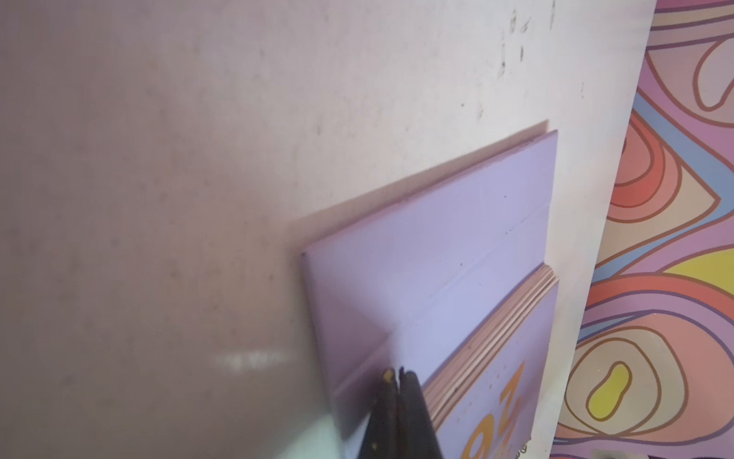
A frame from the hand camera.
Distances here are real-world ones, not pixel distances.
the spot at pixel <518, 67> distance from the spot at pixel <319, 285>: 11 centimetres
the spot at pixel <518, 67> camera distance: 12 centimetres
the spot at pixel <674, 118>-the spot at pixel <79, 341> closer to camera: The spot at pixel <79, 341>
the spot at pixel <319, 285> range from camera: 7 centimetres
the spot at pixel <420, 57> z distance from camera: 8 centimetres
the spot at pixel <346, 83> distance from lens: 7 centimetres
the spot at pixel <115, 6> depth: 4 centimetres
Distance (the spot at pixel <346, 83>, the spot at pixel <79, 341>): 6 centimetres
